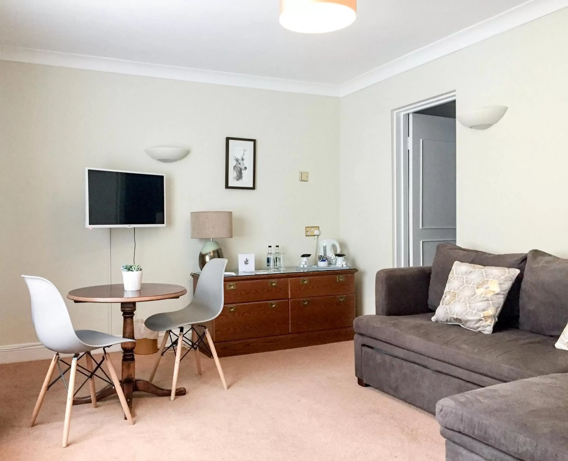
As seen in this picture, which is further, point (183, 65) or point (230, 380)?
point (183, 65)

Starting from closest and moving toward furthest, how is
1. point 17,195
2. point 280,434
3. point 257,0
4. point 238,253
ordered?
point 280,434 → point 257,0 → point 17,195 → point 238,253

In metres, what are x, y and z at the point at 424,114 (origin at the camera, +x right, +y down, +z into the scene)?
(1.41, -1.16, 5.20)

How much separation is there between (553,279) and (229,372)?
7.38 ft

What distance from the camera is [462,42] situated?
12.9ft

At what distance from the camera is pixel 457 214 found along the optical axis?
13.3ft

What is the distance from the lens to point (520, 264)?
3098 millimetres

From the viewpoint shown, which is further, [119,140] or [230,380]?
[119,140]

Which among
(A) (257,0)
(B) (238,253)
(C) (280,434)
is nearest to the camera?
(C) (280,434)

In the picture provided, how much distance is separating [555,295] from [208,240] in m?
2.92

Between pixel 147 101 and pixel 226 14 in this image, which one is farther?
pixel 147 101

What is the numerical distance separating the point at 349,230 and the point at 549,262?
2572mm

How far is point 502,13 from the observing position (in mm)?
3529

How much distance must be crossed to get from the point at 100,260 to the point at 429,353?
2.86 m

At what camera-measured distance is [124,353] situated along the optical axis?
10.4 feet

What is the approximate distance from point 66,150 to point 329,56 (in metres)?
2.33

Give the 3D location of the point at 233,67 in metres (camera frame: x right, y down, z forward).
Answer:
(-0.45, -1.46, 4.65)

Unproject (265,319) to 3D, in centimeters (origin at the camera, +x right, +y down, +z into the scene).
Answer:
(-16, 76, 444)

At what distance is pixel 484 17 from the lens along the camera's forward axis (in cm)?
359

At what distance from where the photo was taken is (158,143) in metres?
4.63

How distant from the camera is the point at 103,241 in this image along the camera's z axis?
4.42 meters

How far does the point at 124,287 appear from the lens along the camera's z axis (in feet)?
10.7

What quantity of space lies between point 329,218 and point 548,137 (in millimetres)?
2429
